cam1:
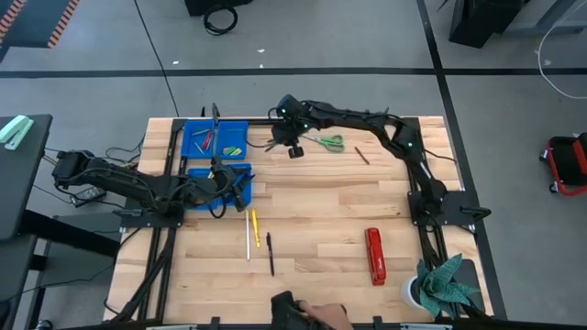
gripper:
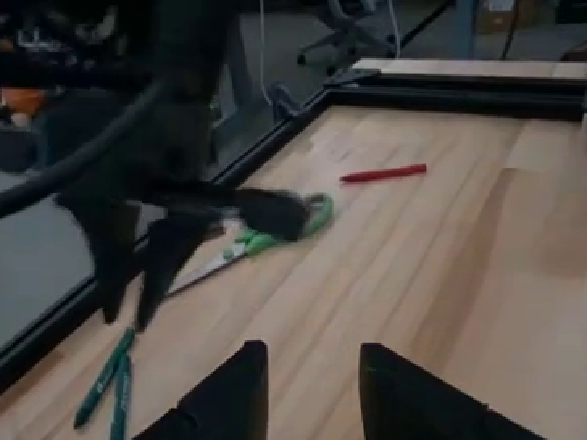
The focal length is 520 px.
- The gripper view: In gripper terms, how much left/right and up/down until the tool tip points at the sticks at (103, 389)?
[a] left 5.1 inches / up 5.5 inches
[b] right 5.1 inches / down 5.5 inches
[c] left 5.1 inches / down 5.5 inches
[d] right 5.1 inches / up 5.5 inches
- c
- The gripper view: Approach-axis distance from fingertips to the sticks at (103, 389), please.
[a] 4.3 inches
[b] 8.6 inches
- b
